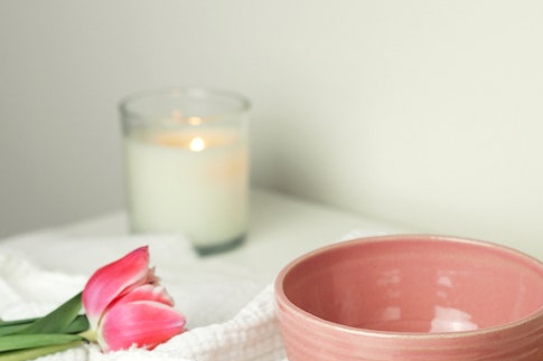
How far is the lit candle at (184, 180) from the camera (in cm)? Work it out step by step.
Edges: (197, 88), (197, 252)
Real size ≈ 14.3 cm
Apparent size = 252 - 88 = 164 px
Focal length ≈ 1120 px
Depth = focal length · real size / apparent size = 1120 · 14.3 / 164 = 97.7 cm
